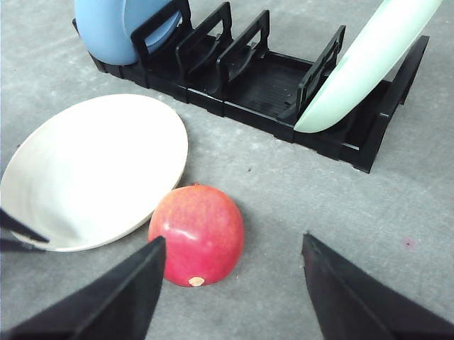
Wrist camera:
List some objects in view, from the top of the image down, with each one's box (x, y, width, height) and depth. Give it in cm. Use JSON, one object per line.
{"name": "black dish rack", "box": [92, 0, 336, 173], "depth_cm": 40.7}
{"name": "white bowl", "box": [0, 94, 188, 157], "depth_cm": 36.9}
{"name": "red apple", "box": [148, 185, 96, 102], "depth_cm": 23.3}

